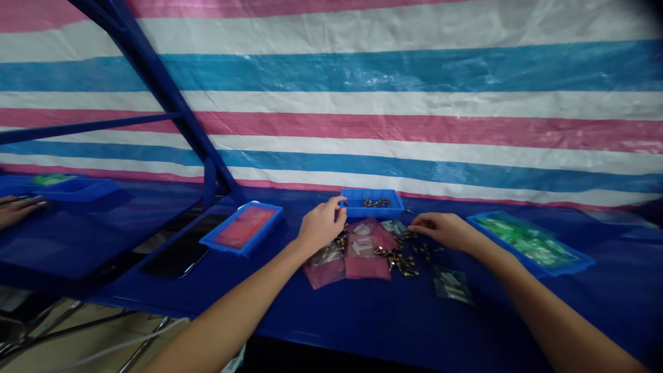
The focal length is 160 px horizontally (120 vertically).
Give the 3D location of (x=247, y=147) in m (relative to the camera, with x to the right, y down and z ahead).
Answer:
(-0.235, -0.153, 0.463)

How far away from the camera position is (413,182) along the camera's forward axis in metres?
0.465

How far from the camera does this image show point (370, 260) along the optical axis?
11.98 inches

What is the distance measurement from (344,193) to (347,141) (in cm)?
18.6

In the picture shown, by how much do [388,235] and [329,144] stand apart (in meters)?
0.333

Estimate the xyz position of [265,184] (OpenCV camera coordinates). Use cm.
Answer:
(-22.2, -1.5, 55.2)

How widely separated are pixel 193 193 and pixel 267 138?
501 mm

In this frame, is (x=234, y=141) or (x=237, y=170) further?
(x=237, y=170)

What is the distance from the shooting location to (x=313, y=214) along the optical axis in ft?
1.006

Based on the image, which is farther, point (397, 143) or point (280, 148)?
point (280, 148)

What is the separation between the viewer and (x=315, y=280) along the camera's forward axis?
0.887 feet

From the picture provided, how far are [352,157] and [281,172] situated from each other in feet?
0.749

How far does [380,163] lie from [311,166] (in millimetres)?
201

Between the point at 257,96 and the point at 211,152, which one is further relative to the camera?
the point at 211,152

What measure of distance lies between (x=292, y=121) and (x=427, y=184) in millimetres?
423

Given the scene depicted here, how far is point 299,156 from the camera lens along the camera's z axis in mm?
475

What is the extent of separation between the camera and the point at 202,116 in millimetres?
411

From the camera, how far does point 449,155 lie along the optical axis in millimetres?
407

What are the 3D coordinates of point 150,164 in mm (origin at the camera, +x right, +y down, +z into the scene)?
(-638, -111, 576)

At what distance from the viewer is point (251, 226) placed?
0.354m

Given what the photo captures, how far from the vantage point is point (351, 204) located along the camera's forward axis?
473 mm

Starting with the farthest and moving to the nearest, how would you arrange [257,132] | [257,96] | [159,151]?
1. [159,151]
2. [257,132]
3. [257,96]

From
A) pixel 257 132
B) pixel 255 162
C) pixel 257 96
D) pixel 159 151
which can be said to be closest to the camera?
pixel 257 96
